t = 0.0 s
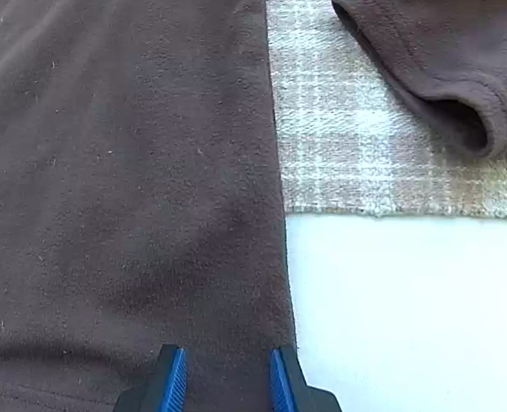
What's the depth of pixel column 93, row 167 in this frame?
139 millimetres.
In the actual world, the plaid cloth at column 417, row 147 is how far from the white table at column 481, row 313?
66 millimetres.
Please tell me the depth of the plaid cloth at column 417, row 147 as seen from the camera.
140 millimetres.
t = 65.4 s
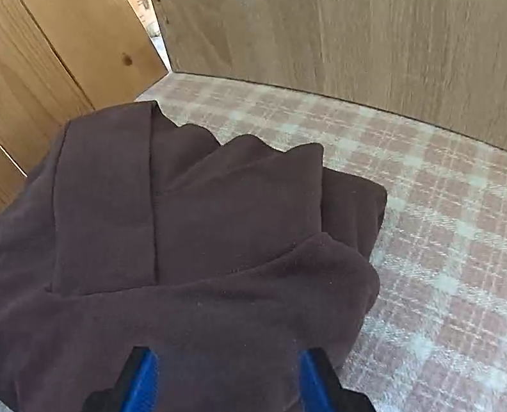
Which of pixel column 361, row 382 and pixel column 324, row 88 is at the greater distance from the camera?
Pixel column 324, row 88.
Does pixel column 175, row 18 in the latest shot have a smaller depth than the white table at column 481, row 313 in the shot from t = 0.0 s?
No.
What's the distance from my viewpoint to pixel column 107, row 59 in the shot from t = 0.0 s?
153 millimetres.
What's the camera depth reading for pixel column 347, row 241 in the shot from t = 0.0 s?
135 millimetres.
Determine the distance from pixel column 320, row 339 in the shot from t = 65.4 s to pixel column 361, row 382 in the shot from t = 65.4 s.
39 millimetres.
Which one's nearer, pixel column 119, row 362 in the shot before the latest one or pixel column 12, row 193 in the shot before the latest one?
Pixel column 119, row 362 in the shot before the latest one.
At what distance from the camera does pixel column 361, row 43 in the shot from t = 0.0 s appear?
152 millimetres.
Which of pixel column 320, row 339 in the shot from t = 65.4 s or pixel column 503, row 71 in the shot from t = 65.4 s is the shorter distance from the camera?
Pixel column 320, row 339 in the shot from t = 65.4 s.
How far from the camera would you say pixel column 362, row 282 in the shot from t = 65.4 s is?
173 millimetres.
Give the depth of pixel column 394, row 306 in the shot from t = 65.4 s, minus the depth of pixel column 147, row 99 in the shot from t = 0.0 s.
51 millimetres.
